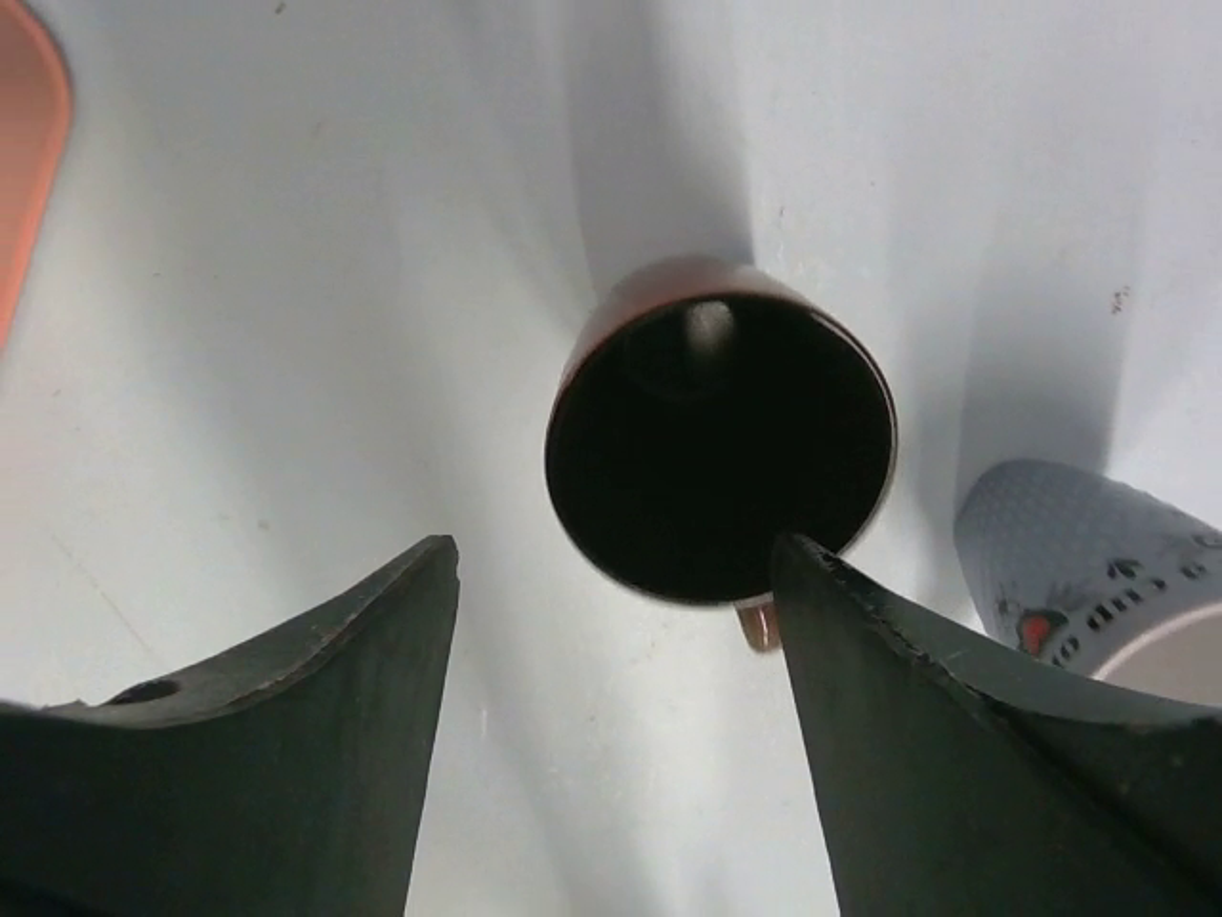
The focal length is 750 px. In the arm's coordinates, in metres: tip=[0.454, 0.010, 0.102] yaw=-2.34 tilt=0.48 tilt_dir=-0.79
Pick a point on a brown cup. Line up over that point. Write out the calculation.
Brown cup: pixel (720, 430)
Where the gripper would land: (611, 484)
Gap right in the picture ≈ 0.031 m
Gap up in the picture ≈ -0.006 m, after correcting for the viewing angle (in raw pixels, the point is above the landing spot)
Picture right, in the arm's axes = (cos(yaw), sin(yaw)) = (cos(-2.34), sin(-2.34)) = (-0.696, -0.718)
Picture up, in the arm's axes = (-sin(yaw), cos(yaw)) = (0.718, -0.696)
Move = gap right · picture right + gap up · picture up = 0.031 · (-0.696, -0.718) + (-0.006) · (0.718, -0.696) = (-0.026, -0.018) m
Goal = tip + move = (0.454, 0.010) + (-0.026, -0.018) = (0.428, -0.008) m
Distance to move = √((-0.026)² + (-0.018)²) = 0.032 m
Already lined up (within 0.02 m)? 0.032 ≥ 0.02, so no
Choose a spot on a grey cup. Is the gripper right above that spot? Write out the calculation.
Grey cup: pixel (1098, 564)
Where the gripper would land: (611, 484)
Gap right in the picture ≈ 0.119 m
Gap up in the picture ≈ -0.024 m
Picture right, in the arm's axes = (cos(yaw), sin(yaw)) = (cos(-2.34), sin(-2.34)) = (-0.696, -0.718)
Picture up, in the arm's axes = (-sin(yaw), cos(yaw)) = (0.718, -0.696)
Move = gap right · picture right + gap up · picture up = 0.119 · (-0.696, -0.718) + (-0.024) · (0.718, -0.696) = (-0.100, -0.069) m
Goal = tip + move = (0.454, 0.010) + (-0.100, -0.069) = (0.354, -0.059) m
Distance to move = √((-0.100)² + (-0.069)²) = 0.121 m
Lined up (within 0.02 m)? 0.121 ≥ 0.02, so no
